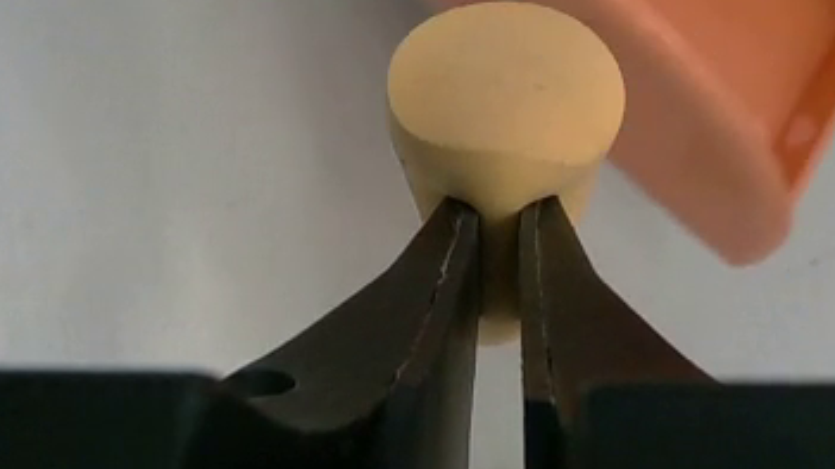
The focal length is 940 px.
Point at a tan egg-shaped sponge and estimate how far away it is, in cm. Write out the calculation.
Position in the image: (505, 94)
Opposite edges: (420, 202), (625, 105)
Size in pixels = √((625 - 420)² + (202 - 105)²) = 227 px
Real size ≈ 3.4 cm
Distance from the camera = focal length · real size / size in pixels = 940 · 3.4 / 227 = 14.1 cm
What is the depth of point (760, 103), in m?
0.353
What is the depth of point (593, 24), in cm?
26.2
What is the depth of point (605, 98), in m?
0.141
